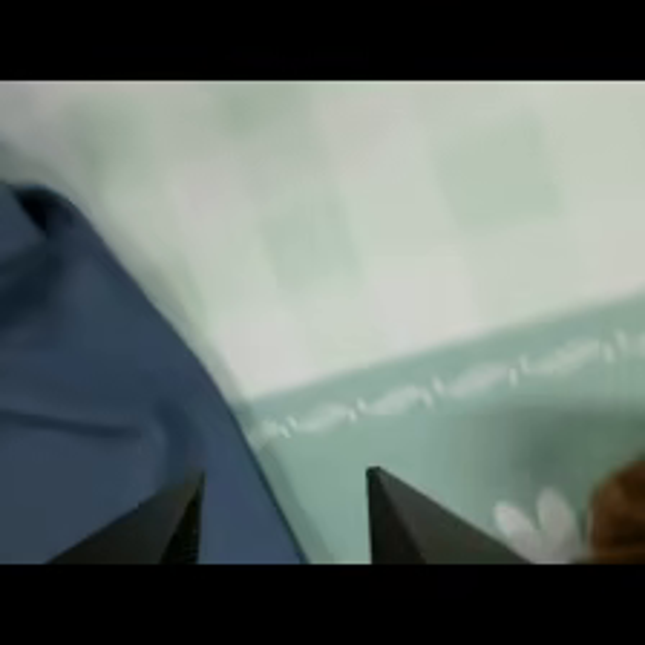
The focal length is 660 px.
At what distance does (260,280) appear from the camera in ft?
1.035

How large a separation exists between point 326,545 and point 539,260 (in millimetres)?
166

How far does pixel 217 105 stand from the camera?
12.14 inches

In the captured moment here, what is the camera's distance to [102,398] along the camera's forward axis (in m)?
0.349

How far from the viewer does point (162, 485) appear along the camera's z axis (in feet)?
1.149

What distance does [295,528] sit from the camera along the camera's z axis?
1.089 ft

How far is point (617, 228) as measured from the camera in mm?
251

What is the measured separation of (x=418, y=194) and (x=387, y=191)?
1.4 cm

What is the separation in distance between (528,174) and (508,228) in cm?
2.2

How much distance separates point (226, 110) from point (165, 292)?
94 mm

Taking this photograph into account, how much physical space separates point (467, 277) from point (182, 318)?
143 mm

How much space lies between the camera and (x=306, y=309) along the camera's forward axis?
30.8 cm

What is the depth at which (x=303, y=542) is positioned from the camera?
33.1 cm

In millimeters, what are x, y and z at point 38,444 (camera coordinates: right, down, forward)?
(-135, 48, 369)

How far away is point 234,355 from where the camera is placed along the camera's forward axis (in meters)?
0.327

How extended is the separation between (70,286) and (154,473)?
107 mm

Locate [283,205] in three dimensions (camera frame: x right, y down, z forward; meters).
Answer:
(0.002, -0.071, 0.305)

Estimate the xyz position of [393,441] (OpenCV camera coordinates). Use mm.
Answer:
(51, 38, 297)
